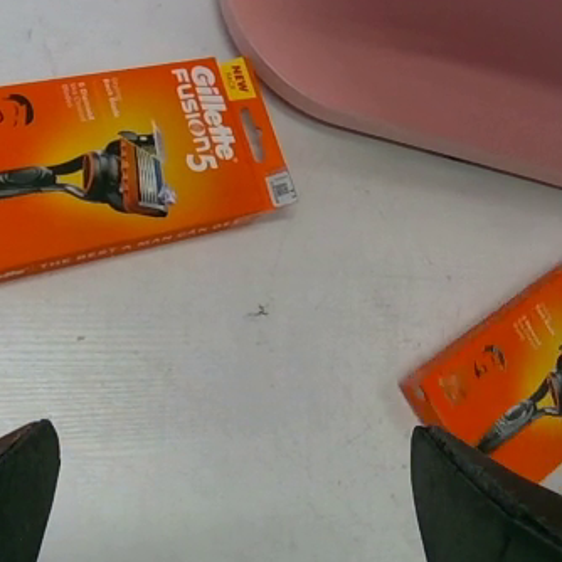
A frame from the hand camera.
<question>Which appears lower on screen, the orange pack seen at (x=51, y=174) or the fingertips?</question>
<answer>the fingertips</answer>
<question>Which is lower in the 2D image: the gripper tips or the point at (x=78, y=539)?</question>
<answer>the point at (x=78, y=539)</answer>
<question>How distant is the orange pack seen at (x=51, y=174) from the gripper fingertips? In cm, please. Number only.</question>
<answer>25.9</answer>
